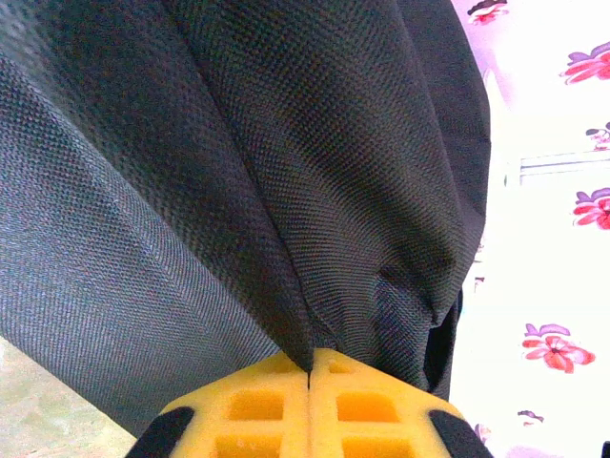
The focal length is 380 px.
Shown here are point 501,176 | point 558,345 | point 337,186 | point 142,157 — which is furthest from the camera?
point 558,345

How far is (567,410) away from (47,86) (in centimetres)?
85.6

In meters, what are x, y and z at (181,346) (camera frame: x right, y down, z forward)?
(-0.035, 0.034, 0.106)

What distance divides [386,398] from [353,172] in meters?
0.046

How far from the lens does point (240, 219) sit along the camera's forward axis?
6.7 centimetres

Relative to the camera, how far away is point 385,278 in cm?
9.9

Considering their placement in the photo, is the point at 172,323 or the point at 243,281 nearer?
the point at 243,281

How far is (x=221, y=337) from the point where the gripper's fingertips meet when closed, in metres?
0.024

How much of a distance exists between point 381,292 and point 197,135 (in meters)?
0.063

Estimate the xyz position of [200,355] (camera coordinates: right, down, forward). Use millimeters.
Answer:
(-30, 36, 107)

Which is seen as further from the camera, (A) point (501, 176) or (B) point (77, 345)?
(A) point (501, 176)

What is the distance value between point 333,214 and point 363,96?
2.6 cm

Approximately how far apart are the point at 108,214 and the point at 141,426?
0.272 ft

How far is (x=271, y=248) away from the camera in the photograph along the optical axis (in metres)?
0.071

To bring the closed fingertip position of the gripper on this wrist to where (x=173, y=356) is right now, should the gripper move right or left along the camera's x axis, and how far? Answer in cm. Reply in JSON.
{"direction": "left", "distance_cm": 3.9}

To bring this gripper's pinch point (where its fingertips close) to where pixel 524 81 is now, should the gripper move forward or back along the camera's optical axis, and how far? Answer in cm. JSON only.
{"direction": "forward", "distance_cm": 44.7}

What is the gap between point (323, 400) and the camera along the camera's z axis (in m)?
0.066

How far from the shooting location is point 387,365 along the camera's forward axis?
0.332ft

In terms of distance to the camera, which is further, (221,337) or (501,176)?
(501,176)

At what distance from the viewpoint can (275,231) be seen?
7.5 cm

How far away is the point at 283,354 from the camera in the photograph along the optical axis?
3.34 inches

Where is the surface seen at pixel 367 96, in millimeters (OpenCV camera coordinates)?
(12, -26, 75)

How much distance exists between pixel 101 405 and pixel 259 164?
0.334ft

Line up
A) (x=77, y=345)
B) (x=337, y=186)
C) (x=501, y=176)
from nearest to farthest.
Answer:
(x=337, y=186)
(x=77, y=345)
(x=501, y=176)

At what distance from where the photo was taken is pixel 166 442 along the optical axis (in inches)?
2.17

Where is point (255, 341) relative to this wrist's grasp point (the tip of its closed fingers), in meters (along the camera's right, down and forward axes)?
(-0.014, -0.001, 0.000)

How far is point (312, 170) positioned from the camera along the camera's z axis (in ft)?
0.263
